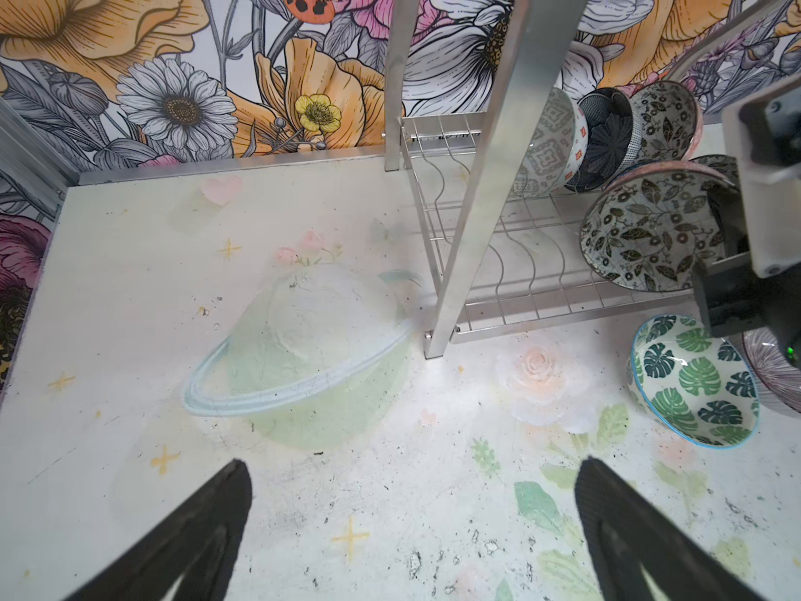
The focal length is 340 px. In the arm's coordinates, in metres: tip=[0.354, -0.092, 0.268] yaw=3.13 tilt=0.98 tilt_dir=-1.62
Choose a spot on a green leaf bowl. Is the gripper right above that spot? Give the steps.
Green leaf bowl: at (693, 384)
Spot straight below the gripper: (398, 491)
Gap right in the image ≈ 0.319 m
Gap up in the image ≈ 0.091 m
Image right, in the arm's axes = (cos(yaw), sin(yaw)) = (cos(3.13), sin(3.13)) = (-1.000, 0.012)
Image up, in the arm's axes = (-sin(yaw), cos(yaw)) = (-0.012, -1.000)
Move = gap right * image right + gap up * image up = 0.319 * (-1.000, 0.012) + 0.091 * (-0.012, -1.000) = (-0.320, -0.087) m
New position = tip + move = (0.354, -0.092) + (-0.320, -0.087) = (0.034, -0.179) m
Distance to move = sqrt((-0.320)^2 + (-0.087)^2) = 0.332 m
Lined up (within 0.02 m)? 0.332 >= 0.02, so no
